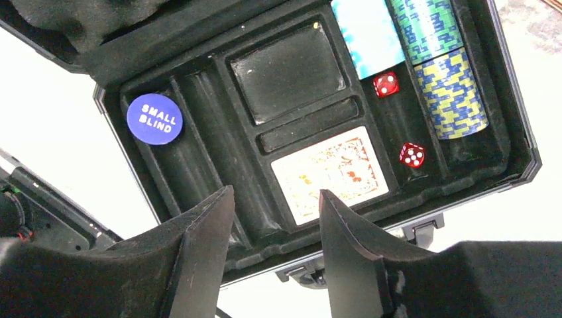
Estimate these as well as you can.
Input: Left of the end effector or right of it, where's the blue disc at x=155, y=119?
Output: left
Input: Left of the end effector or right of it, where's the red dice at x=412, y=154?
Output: right
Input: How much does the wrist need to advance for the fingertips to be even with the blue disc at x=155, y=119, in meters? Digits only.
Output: 0.115
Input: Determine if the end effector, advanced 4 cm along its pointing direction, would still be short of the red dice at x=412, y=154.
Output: Yes.
